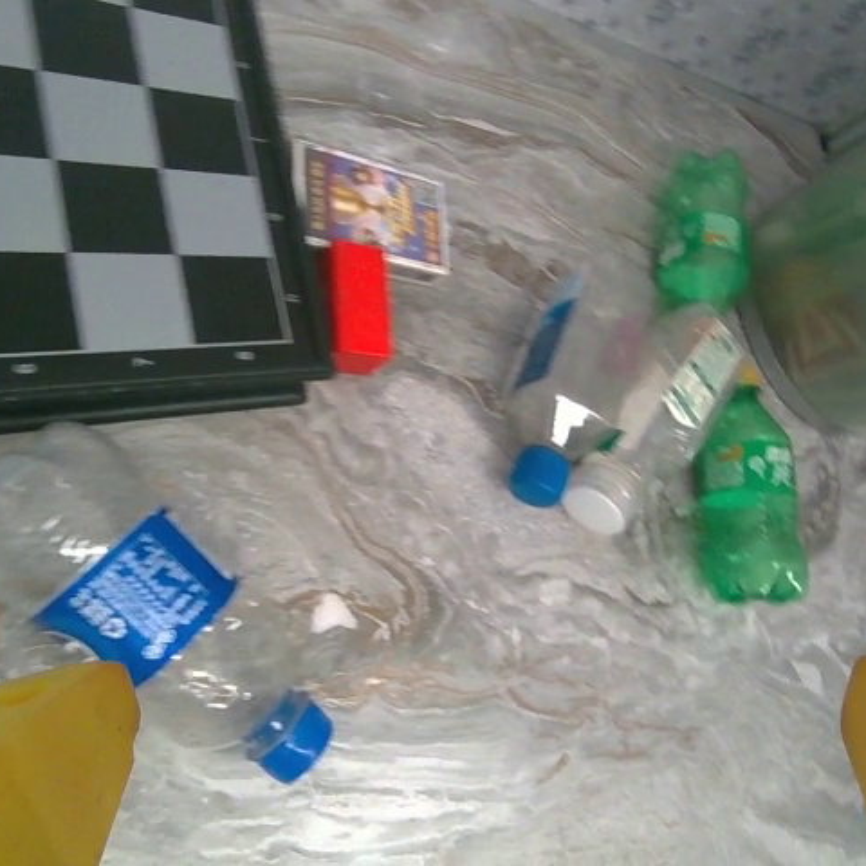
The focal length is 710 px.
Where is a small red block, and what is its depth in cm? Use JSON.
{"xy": [359, 307], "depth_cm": 34.5}
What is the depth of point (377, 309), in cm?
35.0
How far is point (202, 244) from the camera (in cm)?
29.9
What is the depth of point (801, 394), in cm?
56.1
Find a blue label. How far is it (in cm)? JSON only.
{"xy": [136, 596], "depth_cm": 23.7}
